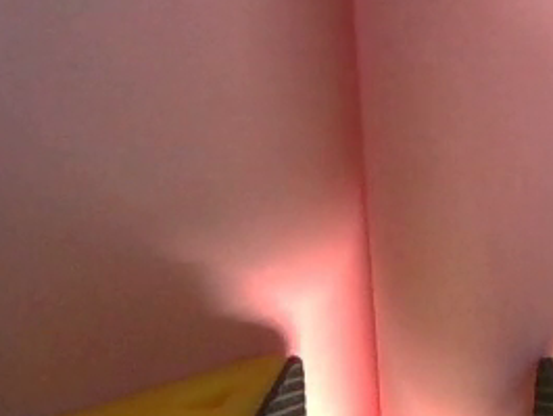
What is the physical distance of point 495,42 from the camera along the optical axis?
0.07m

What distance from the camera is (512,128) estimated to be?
0.08 metres

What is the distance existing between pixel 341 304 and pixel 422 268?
0.036 ft

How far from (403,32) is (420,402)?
4.8 centimetres

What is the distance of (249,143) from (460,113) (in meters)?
0.02

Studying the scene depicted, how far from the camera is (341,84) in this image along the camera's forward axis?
0.07 metres

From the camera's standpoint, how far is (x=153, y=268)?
0.247 feet

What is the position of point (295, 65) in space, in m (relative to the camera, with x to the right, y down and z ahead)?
(0.002, -0.012, 0.071)

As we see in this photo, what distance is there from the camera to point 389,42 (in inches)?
2.84

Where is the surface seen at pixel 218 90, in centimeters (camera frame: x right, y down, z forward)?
(-0.5, -1.0, 6.8)

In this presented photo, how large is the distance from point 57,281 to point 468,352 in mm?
46

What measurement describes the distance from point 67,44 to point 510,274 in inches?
2.08

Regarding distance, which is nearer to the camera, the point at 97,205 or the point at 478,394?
the point at 97,205

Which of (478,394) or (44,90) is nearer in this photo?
(44,90)

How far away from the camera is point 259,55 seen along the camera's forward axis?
0.07m

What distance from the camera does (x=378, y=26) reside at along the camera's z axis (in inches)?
2.81

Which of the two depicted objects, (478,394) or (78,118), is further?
(478,394)

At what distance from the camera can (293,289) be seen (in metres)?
0.09

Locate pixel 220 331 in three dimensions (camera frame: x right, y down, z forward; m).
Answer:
(-0.005, 0.012, 0.085)

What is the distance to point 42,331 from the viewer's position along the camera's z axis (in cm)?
7.3
